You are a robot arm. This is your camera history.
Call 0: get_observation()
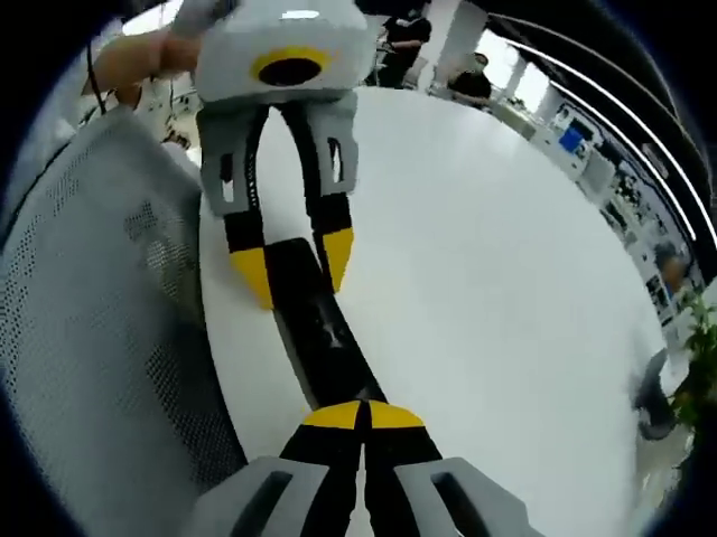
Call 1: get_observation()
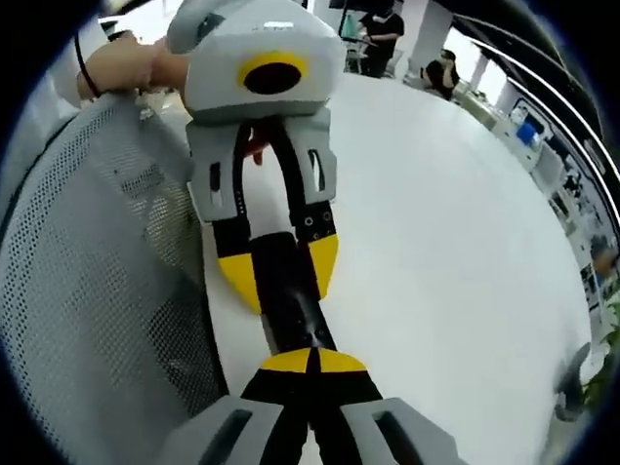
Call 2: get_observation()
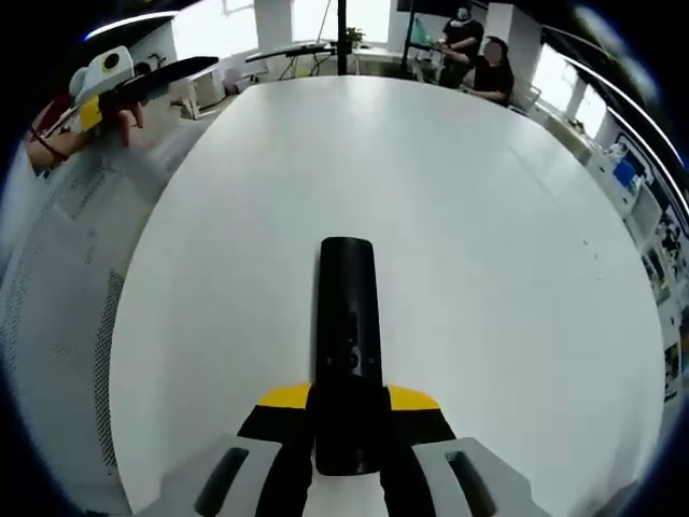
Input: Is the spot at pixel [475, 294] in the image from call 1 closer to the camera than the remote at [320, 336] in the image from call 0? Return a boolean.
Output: false
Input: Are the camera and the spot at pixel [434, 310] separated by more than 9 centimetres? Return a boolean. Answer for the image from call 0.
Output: true
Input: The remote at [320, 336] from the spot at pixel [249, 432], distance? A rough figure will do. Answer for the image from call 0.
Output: 8 centimetres
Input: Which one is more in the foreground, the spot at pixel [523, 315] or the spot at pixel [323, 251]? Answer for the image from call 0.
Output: the spot at pixel [323, 251]
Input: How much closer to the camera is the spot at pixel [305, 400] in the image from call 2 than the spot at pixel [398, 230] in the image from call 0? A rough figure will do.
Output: 12 centimetres
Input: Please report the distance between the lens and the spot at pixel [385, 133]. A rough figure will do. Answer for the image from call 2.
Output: 27 centimetres
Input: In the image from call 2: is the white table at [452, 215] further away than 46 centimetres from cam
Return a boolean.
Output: false
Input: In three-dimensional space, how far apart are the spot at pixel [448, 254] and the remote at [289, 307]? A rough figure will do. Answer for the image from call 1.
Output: 18 centimetres
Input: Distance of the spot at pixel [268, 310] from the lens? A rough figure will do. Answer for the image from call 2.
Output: 15 centimetres
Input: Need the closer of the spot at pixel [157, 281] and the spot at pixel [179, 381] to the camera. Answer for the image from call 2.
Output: the spot at pixel [179, 381]
